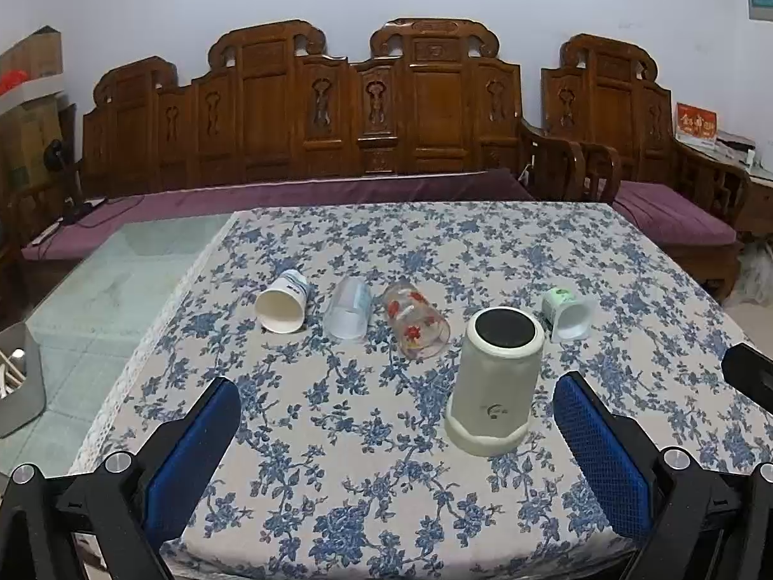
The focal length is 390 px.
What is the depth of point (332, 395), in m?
0.430
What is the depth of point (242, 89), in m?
1.430
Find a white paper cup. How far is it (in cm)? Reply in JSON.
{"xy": [280, 308], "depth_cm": 51.4}
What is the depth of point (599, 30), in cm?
133.6
